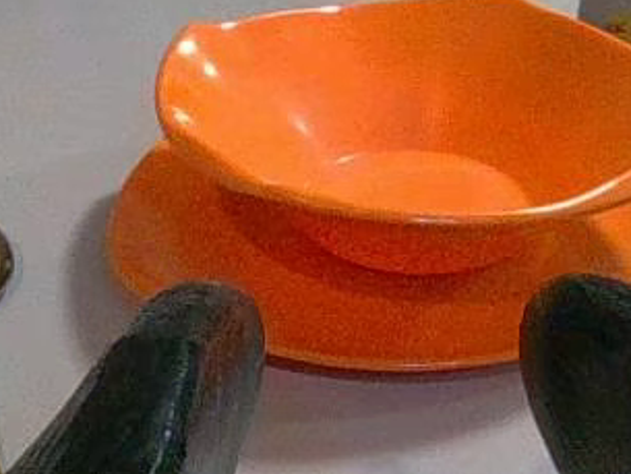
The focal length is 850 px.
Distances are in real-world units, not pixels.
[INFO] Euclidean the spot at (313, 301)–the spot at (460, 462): 72 millimeters
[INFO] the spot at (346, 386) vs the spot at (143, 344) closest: the spot at (143, 344)
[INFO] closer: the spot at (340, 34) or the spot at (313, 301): the spot at (313, 301)
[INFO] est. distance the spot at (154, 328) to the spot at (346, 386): 173 millimeters
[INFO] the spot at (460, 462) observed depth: 226 millimeters
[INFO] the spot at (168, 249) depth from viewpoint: 287 millimeters
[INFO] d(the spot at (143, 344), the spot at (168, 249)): 211 millimeters
